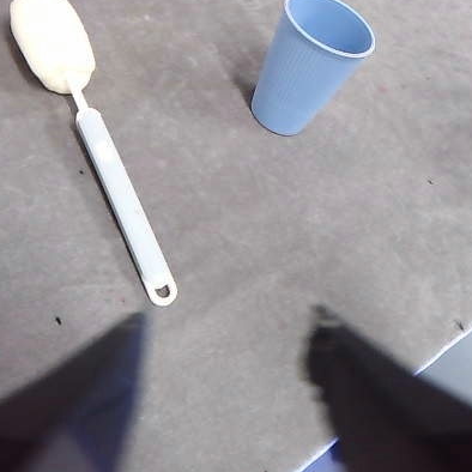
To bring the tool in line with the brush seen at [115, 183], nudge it left.
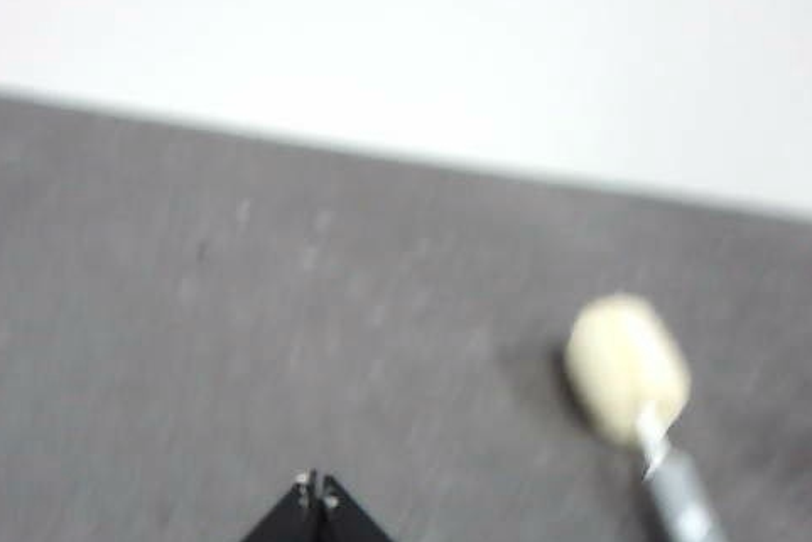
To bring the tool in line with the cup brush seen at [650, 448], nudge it right.
